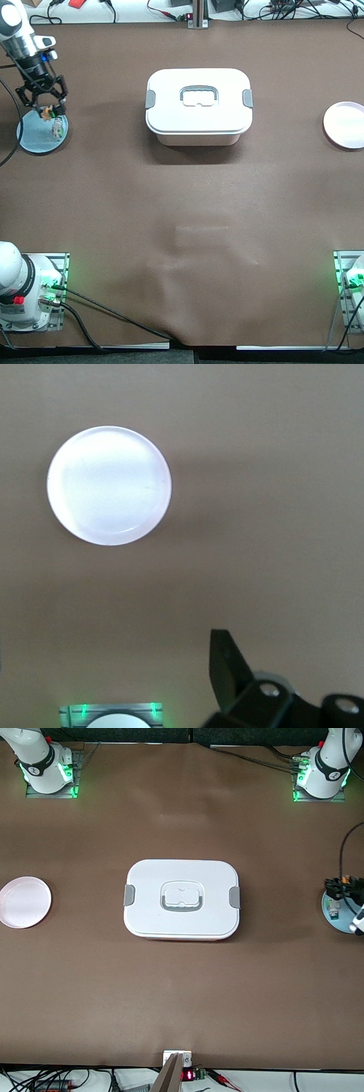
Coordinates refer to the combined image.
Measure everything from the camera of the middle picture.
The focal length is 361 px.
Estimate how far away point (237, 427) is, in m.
0.54
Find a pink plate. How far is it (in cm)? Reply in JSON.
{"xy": [110, 485], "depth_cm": 55.7}
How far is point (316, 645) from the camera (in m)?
0.64
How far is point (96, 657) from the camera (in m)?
0.65
